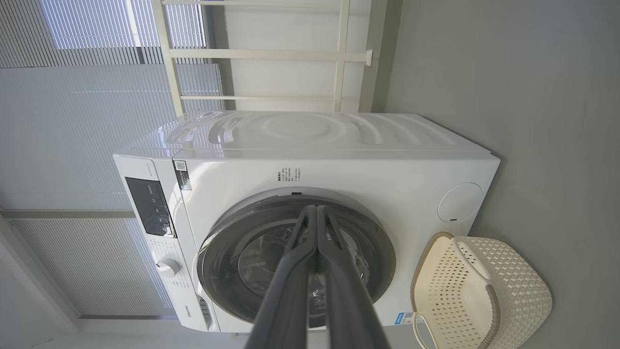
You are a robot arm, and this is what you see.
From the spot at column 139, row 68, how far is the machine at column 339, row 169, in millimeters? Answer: ~1191 millimeters
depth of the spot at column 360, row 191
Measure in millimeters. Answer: ~498 millimeters
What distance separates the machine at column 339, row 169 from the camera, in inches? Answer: ~18.4 inches
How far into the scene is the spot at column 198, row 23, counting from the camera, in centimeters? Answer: ~102.7 centimeters
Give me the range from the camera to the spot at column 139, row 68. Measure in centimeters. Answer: ~112.1 centimeters
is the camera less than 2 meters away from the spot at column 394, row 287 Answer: yes
